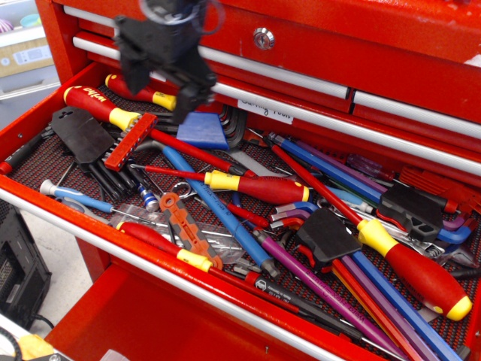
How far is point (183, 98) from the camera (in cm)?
37.7
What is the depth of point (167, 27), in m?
0.322
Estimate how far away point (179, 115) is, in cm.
39.9
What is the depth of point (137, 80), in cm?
41.1
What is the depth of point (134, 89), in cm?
41.7
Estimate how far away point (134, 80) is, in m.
0.408
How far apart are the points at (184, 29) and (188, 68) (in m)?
0.032
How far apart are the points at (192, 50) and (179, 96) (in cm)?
3.9
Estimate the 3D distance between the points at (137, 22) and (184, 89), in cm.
6.8
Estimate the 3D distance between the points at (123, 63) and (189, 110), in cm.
6.8
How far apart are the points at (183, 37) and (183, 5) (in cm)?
3.3
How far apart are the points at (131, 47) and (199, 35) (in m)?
0.058
